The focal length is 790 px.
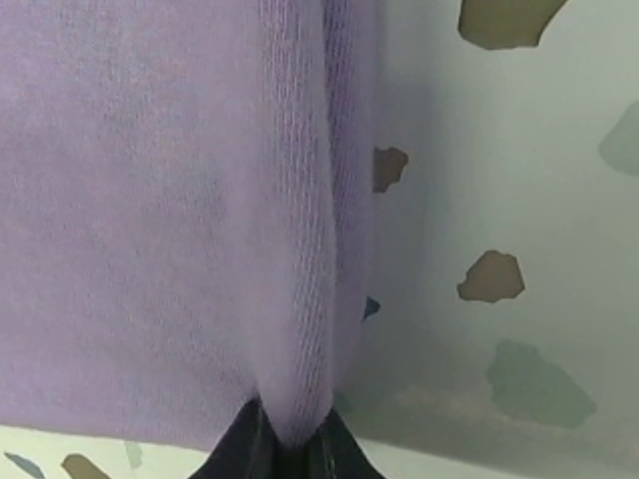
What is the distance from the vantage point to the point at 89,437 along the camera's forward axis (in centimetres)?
18.2

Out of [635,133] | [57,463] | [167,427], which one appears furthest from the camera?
[57,463]

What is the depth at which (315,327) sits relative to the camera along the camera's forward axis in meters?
0.120

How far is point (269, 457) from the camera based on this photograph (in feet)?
0.404

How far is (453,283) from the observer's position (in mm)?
121

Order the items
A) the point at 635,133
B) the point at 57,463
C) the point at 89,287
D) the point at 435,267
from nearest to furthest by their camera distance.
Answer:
the point at 635,133
the point at 435,267
the point at 89,287
the point at 57,463

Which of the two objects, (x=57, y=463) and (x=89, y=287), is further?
(x=57, y=463)

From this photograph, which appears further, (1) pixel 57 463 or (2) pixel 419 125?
(1) pixel 57 463

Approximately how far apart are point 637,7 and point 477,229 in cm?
3.6

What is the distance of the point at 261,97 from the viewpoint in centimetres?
10.5

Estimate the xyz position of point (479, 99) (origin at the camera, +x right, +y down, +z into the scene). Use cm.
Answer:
(2.0, -1.8, 10.3)

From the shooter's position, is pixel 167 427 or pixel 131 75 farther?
pixel 167 427

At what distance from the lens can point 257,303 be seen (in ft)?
0.416

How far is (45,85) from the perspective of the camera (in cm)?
12.0

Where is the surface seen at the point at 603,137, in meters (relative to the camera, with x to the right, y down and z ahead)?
(0.035, -0.012, 0.100)

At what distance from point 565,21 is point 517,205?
0.026 m

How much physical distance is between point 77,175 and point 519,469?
92 millimetres

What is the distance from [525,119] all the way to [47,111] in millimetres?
71

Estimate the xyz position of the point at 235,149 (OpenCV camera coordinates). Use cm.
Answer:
(-1.2, -1.3, 11.4)

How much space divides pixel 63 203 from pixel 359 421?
66 mm

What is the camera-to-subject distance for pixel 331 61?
10.3cm

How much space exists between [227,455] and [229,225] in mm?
35

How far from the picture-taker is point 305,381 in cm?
12.5
